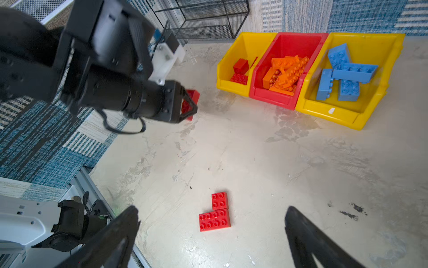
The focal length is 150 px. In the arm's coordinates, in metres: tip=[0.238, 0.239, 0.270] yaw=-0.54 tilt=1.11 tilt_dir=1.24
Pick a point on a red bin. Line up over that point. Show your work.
Red bin: at (273, 97)
Spot straight below the gripper: (261, 233)
Error right in the picture ~ 0.085 m
Error up in the picture ~ 0.264 m
Picture right, in the arm's axes = (cos(yaw), sin(yaw)) = (cos(-0.54), sin(-0.54)) = (0.858, -0.514)
Picture up, in the arm's axes = (-sin(yaw), cos(yaw)) = (0.514, 0.858)
Move = error right * picture right + error up * picture up = 0.085 * (0.858, -0.514) + 0.264 * (0.514, 0.858) = (0.209, 0.183) m
Goal = tip + move = (0.238, 0.239) + (0.209, 0.183) = (0.447, 0.422) m
Length of the move = sqrt(0.209**2 + 0.183**2) = 0.278 m
Lined up before moving (within 0.02 m)? 0.278 >= 0.02, so no
